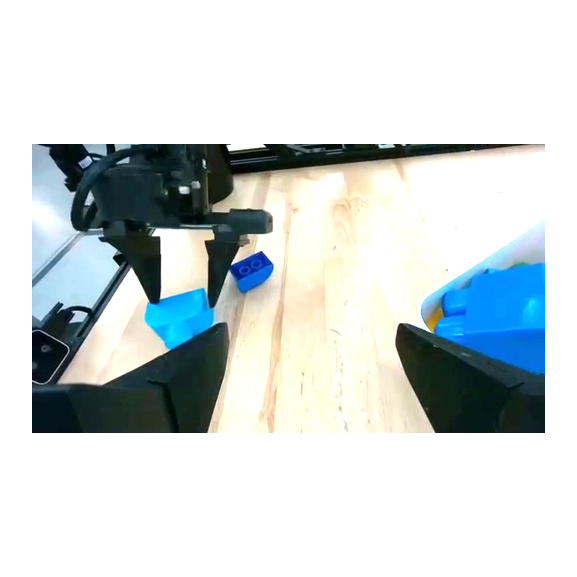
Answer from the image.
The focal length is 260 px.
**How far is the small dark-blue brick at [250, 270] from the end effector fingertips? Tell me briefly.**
The fingertips are 21.0 centimetres from the small dark-blue brick at [250, 270].

